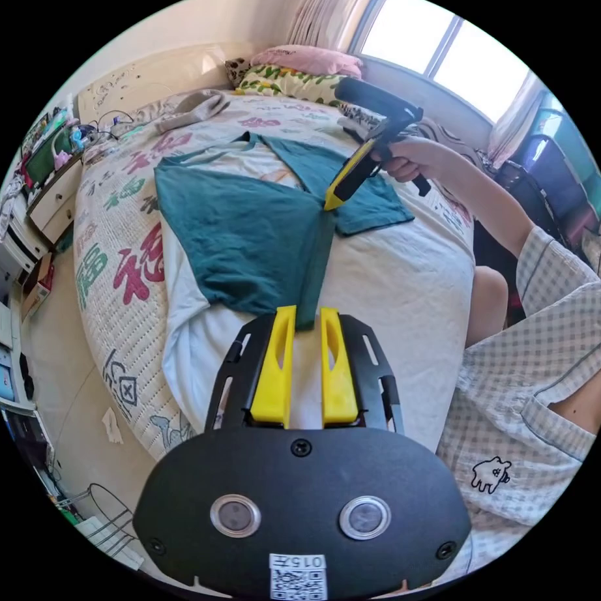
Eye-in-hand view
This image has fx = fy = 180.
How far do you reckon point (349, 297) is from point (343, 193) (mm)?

138 millimetres

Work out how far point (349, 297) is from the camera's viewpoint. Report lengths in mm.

207 millimetres

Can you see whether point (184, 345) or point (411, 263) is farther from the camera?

point (411, 263)

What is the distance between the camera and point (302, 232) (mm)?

222 millimetres

